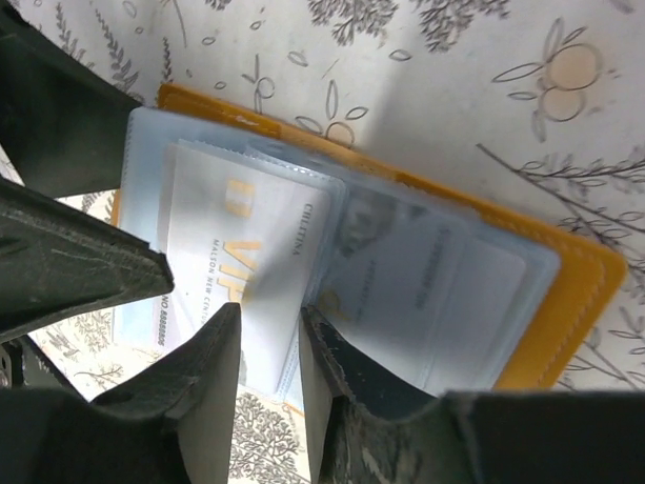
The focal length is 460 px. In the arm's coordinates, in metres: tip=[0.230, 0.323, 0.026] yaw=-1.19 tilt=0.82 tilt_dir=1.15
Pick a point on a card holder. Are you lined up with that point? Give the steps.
Card holder: pixel (579, 285)
Spot straight below the gripper: (272, 311)
Error right in the picture ~ 0.080 m
Error up in the picture ~ 0.023 m
Picture right, in the arm's axes = (cos(yaw), sin(yaw)) = (cos(-1.19), sin(-1.19)) = (0.372, -0.928)
Picture up, in the arm's axes = (-sin(yaw), cos(yaw)) = (0.928, 0.372)
Move = error right * picture right + error up * picture up = 0.080 * (0.372, -0.928) + 0.023 * (0.928, 0.372) = (0.051, -0.066) m
Goal = tip + move = (0.230, 0.323) + (0.051, -0.066) = (0.281, 0.257) m
Distance to move = sqrt(0.051**2 + (-0.066)**2) = 0.083 m
Lined up (within 0.02 m)? 0.083 >= 0.02, so no
